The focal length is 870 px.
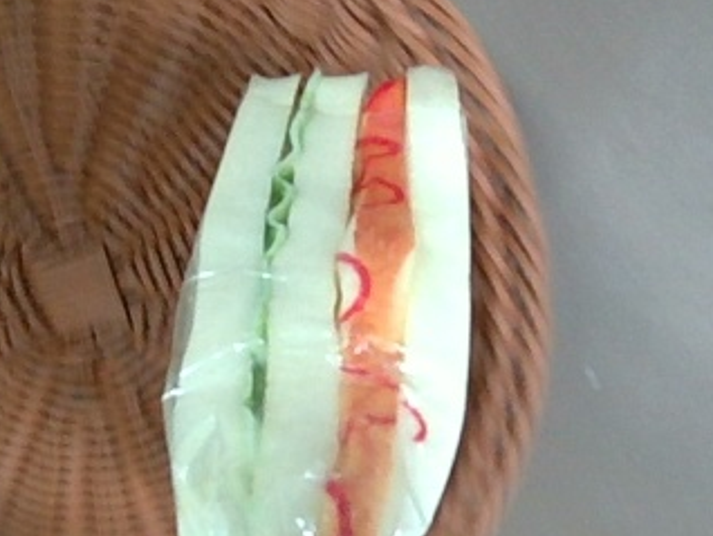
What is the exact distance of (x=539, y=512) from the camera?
31.3 cm

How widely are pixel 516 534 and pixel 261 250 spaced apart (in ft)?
0.664

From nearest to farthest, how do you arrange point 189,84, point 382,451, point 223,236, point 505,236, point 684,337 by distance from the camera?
point 382,451 < point 223,236 < point 505,236 < point 189,84 < point 684,337

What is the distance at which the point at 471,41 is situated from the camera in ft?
0.757

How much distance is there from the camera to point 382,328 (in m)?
0.149

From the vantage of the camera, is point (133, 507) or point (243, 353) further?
point (133, 507)

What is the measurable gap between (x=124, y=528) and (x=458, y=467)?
0.129 m

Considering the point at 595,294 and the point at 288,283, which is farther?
the point at 595,294

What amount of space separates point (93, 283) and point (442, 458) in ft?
0.589

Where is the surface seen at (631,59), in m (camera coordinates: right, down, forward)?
(0.089, -0.067, 0.282)

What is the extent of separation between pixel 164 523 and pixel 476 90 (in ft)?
0.606

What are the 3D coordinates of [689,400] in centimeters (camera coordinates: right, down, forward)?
(11.7, 4.7, 30.2)

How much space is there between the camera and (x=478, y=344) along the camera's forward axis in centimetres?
24.8

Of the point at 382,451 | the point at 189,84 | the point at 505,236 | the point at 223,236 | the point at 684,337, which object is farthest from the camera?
the point at 684,337

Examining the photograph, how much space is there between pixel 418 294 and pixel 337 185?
1.10 inches

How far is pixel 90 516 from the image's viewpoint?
30.6cm

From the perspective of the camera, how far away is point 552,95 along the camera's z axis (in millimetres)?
285

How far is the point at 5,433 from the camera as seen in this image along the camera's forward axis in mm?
303

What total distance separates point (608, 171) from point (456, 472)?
11.3cm

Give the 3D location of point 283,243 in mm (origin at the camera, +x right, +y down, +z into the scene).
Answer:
(-13, -4, 158)

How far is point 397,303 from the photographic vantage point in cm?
15.2

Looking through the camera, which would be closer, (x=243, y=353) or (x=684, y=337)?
(x=243, y=353)

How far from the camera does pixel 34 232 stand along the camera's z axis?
0.948 ft
